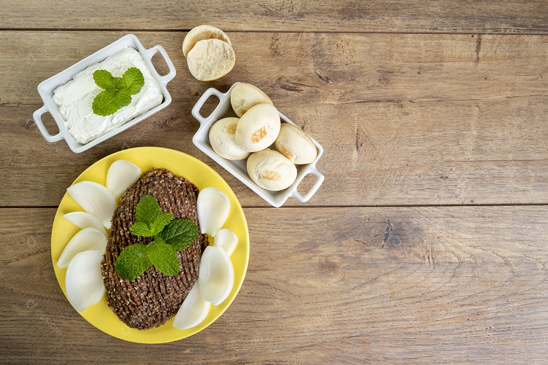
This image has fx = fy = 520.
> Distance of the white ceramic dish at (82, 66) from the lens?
approximately 0.550 m
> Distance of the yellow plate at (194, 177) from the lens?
approximately 0.565 m
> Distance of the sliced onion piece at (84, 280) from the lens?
approximately 0.545 m
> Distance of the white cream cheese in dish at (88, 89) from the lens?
approximately 0.538 m
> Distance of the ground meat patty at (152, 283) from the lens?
approximately 0.532 m
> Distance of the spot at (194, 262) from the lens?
approximately 0.548 m
